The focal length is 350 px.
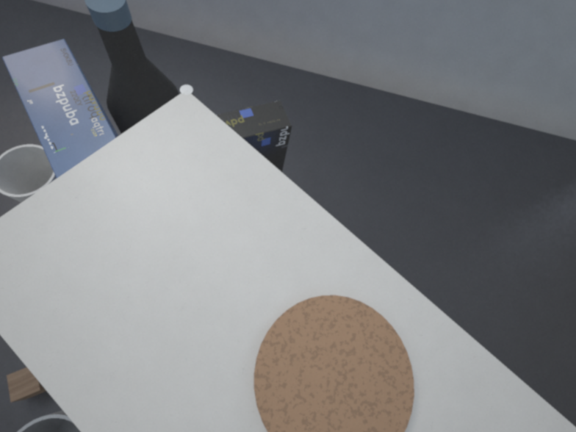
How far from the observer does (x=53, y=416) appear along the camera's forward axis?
1.083 feet

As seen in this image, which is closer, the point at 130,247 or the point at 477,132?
the point at 130,247

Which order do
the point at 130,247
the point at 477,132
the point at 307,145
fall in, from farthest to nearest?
the point at 477,132, the point at 307,145, the point at 130,247

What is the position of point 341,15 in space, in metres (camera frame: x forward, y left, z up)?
(0.625, -0.096, 0.363)

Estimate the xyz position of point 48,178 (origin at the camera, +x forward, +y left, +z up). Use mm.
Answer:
(498, 345, 55)

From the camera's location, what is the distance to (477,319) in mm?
523

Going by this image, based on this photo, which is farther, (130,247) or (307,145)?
(307,145)

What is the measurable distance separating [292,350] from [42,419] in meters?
0.284

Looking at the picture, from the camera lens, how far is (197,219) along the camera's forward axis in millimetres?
245

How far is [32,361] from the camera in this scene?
7.90 inches

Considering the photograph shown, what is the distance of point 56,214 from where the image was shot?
0.234 m

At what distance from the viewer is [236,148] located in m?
0.271

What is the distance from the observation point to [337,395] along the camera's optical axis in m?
0.210

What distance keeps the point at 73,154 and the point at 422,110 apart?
59.2 centimetres

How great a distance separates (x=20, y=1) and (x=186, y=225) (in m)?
0.715

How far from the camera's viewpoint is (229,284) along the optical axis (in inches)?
9.09

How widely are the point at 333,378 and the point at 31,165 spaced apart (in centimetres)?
48.4

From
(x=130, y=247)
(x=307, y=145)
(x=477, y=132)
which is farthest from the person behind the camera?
(x=477, y=132)

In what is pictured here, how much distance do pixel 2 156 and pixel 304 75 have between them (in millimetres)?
492

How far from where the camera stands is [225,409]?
0.204 meters

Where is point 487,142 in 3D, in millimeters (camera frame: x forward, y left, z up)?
(655, -377, 138)

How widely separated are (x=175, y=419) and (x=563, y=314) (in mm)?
605
